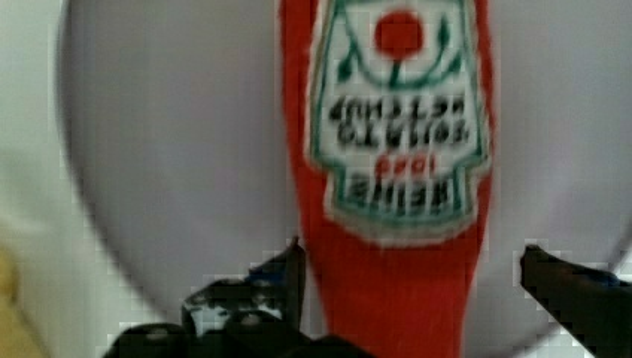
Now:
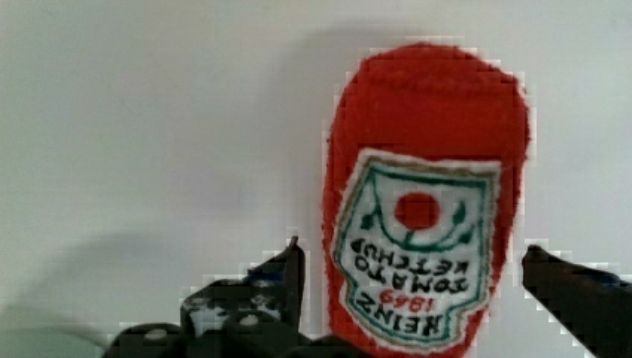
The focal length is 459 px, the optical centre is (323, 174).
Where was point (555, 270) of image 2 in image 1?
on the gripper
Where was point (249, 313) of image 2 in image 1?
on the gripper
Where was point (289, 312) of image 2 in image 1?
on the gripper
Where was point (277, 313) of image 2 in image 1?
on the gripper
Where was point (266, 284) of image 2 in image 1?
on the gripper
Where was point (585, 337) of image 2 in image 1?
on the gripper
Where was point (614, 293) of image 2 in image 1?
on the gripper
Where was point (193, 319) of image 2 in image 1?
on the gripper
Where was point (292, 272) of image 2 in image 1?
on the gripper
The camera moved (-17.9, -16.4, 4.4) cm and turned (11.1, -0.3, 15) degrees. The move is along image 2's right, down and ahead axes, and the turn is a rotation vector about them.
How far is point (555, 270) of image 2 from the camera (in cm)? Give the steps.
In image 1: it moves with the camera, so can't triangulate
Depth: about 14.8 cm
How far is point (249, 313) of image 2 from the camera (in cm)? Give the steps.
In image 1: it moves with the camera, so can't triangulate
Depth: about 10.4 cm
